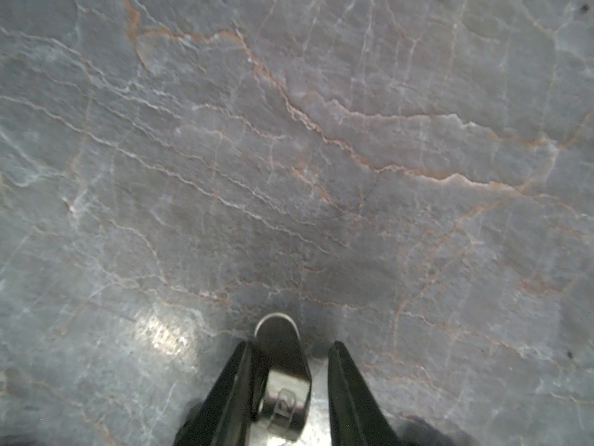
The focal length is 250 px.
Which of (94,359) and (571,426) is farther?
(571,426)

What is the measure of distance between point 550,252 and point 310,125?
0.114 meters

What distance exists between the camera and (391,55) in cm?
9.6

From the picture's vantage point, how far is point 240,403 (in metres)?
0.082

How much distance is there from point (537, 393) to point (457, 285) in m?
0.060

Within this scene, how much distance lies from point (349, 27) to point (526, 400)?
0.543 ft

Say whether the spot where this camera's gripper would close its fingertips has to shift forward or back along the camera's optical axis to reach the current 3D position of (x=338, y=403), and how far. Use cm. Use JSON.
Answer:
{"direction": "back", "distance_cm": 2.6}

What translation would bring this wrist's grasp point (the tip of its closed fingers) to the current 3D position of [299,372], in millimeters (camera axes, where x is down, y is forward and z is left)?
(5, 1, -5)

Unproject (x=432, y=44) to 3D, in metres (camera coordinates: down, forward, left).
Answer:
(-0.066, 0.098, -0.053)

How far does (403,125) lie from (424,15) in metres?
0.040

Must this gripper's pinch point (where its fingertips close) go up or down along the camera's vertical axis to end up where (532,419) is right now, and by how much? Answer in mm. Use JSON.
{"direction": "down", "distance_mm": 33}

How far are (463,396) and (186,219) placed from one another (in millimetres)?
134

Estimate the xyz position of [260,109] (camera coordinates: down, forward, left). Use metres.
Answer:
(-0.040, 0.092, 0.014)

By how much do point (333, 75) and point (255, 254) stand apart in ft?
0.232

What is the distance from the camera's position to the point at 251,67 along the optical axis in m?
0.091

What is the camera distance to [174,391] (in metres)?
0.097

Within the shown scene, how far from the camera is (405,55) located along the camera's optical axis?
0.097m

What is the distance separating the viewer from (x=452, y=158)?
0.336 feet

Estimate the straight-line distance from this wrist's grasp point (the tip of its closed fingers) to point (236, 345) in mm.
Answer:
21

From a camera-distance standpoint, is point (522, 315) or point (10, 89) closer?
point (10, 89)

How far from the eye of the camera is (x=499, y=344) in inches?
4.37

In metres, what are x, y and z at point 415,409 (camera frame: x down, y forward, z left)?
(0.073, 0.109, -0.050)

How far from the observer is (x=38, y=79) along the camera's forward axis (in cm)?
8.3

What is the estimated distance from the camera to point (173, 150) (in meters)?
0.090

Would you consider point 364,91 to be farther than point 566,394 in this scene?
No
